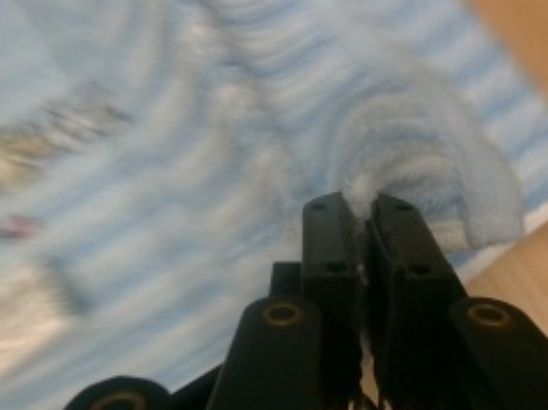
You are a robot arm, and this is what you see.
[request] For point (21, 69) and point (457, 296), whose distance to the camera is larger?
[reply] point (21, 69)
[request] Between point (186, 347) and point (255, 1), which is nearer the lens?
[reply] point (186, 347)
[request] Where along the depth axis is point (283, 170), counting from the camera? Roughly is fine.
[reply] about 20 cm
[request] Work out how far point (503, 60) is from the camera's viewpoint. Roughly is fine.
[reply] about 22 cm
